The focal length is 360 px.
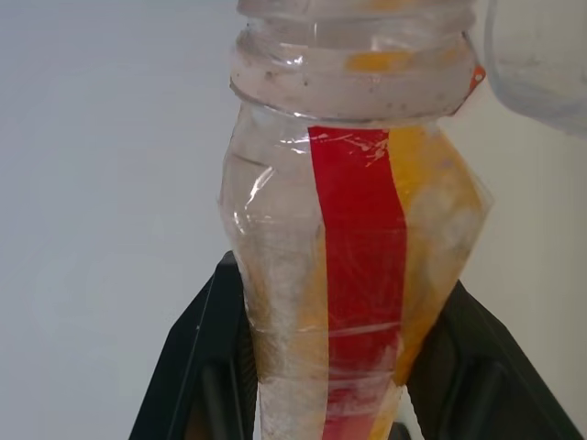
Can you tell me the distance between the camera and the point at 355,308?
6.0 cm

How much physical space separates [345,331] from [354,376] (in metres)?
0.012

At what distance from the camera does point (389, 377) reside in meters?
0.069

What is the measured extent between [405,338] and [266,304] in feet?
0.086

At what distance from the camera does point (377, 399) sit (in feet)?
0.238

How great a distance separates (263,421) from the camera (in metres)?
0.084

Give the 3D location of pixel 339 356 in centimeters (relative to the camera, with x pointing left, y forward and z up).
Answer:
(-0.9, 6.5, -2.4)

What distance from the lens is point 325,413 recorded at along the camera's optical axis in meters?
0.074

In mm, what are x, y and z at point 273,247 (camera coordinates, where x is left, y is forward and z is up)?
(3, 58, -4)

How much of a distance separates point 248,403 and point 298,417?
1.5 cm

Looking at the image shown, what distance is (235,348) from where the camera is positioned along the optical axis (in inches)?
2.38

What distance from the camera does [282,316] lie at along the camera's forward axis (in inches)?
2.45

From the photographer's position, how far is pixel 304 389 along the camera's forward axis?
0.232 ft

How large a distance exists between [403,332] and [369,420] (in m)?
0.027

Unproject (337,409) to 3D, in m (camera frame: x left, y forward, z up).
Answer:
(-0.009, 0.073, -0.038)

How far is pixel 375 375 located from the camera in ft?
0.223
